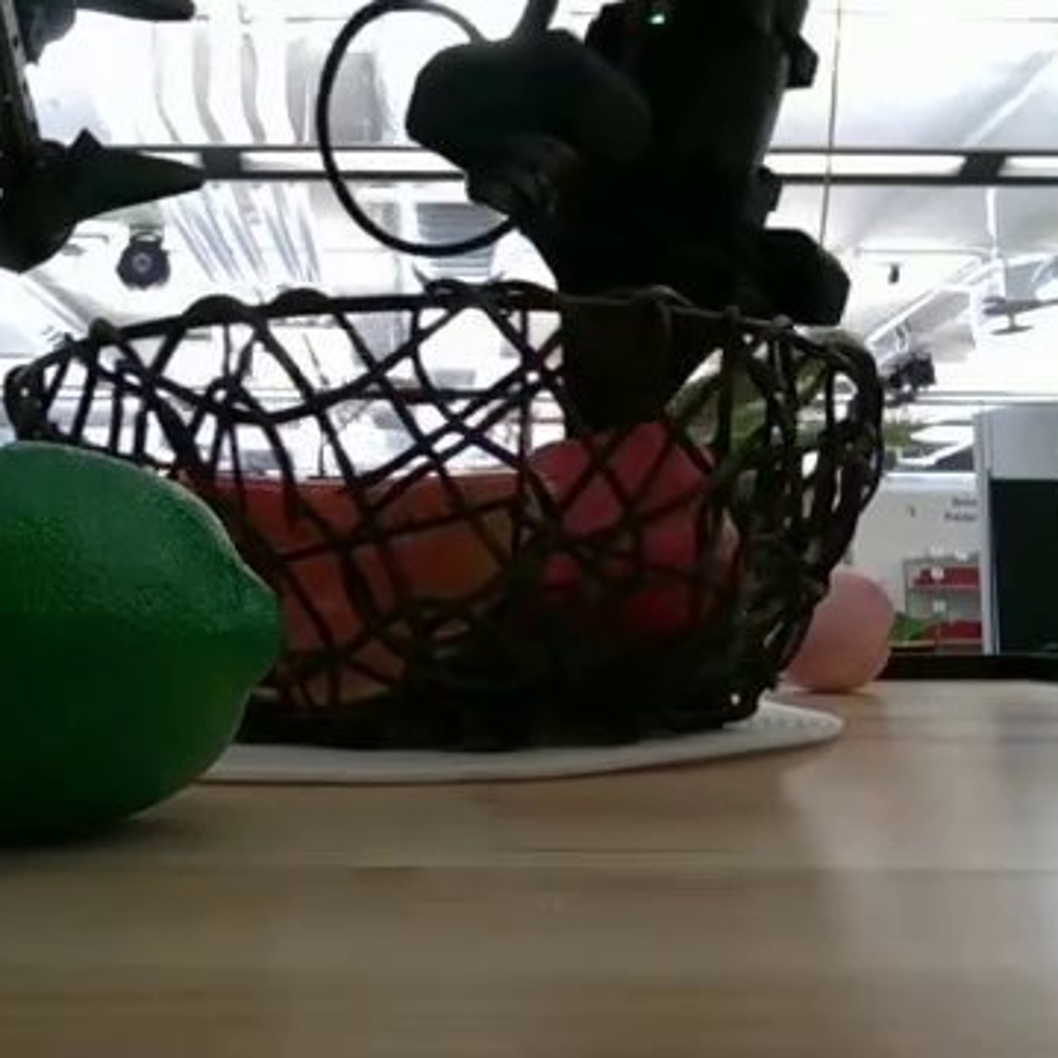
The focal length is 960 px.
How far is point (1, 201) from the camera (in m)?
0.44
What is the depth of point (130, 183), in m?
0.44
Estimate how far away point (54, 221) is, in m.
0.44
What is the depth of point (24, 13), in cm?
44.6
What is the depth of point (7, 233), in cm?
45.0
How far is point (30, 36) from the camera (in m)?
0.46
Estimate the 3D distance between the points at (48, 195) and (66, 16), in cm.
10.7
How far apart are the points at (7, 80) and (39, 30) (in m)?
0.06
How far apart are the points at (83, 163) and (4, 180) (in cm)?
3.6
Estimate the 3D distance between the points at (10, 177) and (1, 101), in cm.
3.2
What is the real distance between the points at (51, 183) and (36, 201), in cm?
1.0
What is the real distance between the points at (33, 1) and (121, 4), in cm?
10.8
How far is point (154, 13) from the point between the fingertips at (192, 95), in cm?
4.0
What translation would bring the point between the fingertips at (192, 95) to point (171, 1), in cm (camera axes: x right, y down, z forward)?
0.1, -2.1, -3.6
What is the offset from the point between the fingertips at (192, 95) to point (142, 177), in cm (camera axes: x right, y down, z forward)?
-2.9, 2.7, 2.3
